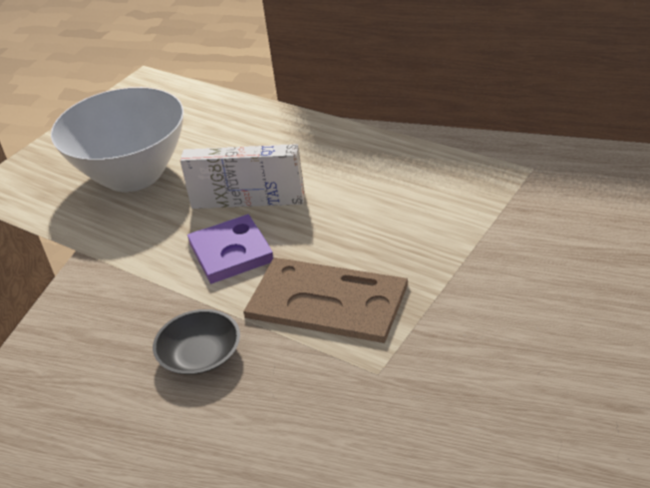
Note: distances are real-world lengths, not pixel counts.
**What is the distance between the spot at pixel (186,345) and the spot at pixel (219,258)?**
0.116 m

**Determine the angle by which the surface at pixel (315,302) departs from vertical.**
90°

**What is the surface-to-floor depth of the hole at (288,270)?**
0.003 m

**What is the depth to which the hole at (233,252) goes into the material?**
0.006 m

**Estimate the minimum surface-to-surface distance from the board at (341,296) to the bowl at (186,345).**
0.020 m

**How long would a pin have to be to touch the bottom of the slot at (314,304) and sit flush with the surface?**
0.004 m

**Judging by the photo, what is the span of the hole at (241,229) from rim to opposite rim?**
0.019 m

